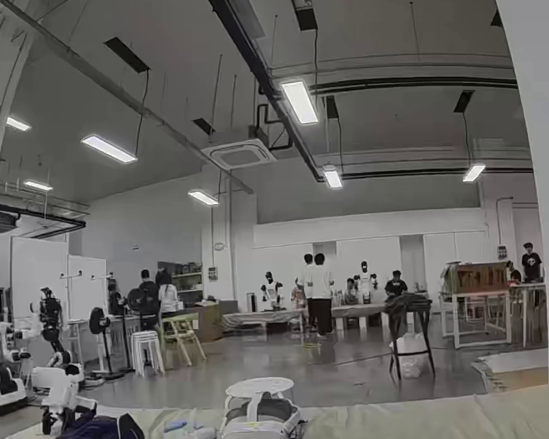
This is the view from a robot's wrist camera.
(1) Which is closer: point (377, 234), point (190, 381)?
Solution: Point (190, 381).
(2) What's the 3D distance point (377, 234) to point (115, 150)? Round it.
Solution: Approx. 5.4 meters.
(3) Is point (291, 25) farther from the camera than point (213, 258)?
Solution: Nope.
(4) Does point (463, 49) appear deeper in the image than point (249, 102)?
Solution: Nope.
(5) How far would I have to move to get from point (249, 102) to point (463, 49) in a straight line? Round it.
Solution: Approx. 4.3 meters.
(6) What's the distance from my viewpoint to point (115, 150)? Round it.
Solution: Approx. 5.9 meters.
